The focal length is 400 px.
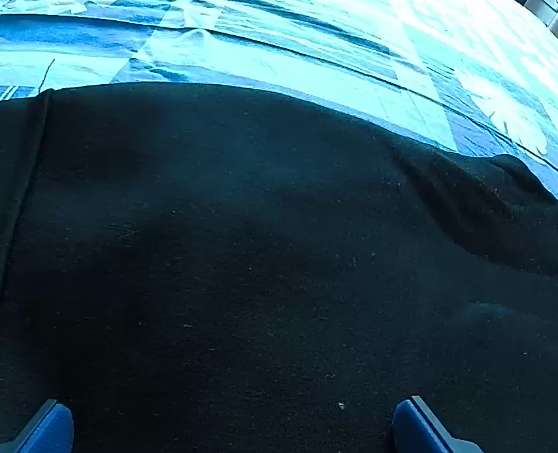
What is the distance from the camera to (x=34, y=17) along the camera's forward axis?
24.0 centimetres

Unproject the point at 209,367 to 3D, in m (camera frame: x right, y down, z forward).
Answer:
(-0.019, 0.039, 0.106)

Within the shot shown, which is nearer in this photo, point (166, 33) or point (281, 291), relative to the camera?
point (281, 291)

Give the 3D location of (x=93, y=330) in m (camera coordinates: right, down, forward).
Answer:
(-0.053, 0.029, 0.105)

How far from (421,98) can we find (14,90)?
0.28m

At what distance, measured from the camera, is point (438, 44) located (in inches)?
16.12

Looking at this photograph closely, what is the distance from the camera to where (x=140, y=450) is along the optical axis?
0.300 feet

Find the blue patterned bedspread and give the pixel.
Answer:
(169,19)

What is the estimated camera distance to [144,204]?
128 millimetres

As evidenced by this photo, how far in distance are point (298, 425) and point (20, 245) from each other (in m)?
0.10

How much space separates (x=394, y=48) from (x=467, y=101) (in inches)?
3.23

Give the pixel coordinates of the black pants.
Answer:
(267, 326)

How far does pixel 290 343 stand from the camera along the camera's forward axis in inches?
4.60

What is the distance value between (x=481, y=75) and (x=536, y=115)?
0.09 metres

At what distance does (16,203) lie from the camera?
118 millimetres

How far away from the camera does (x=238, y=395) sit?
104 mm

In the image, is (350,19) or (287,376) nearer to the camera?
(287,376)

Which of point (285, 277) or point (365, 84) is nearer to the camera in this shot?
point (285, 277)

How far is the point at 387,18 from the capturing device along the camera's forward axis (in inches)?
15.94
